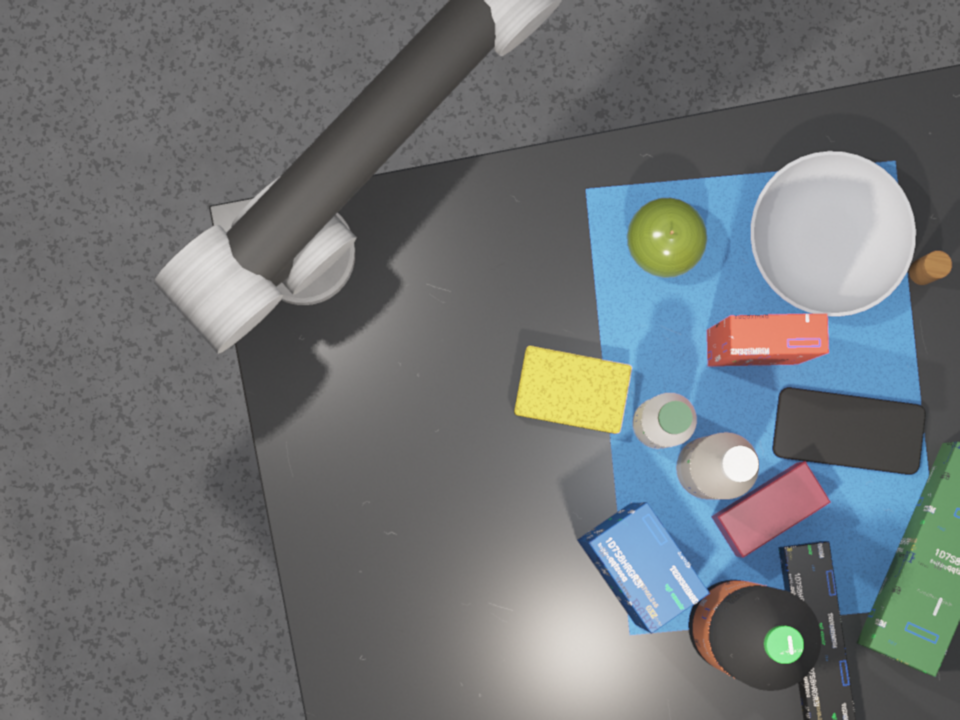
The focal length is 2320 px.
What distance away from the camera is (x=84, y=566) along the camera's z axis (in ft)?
9.32

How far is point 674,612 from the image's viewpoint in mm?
2068

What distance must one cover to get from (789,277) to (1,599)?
1.13m

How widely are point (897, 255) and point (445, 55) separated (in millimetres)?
505

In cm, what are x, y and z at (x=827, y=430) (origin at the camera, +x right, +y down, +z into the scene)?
(33.4, 6.8, 223.3)

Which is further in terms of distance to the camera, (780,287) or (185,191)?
(185,191)

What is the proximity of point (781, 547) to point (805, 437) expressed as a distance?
109 mm

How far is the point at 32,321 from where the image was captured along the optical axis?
2.86m

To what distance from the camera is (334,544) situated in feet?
7.29

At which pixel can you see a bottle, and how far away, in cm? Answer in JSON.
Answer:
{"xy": [664, 421], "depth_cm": 208.1}

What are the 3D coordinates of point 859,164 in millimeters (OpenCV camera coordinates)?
(364, -187, 2225)

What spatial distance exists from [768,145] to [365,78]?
77.2 cm

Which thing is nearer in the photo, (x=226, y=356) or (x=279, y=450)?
(x=279, y=450)

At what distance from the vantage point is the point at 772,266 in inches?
87.90

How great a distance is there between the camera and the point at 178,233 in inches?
113.01

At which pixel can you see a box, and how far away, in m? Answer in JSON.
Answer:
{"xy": [923, 576], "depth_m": 2.170}

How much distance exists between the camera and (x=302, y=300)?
2.20m

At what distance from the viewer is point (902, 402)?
2.24m

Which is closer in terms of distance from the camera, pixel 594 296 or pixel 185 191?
pixel 594 296
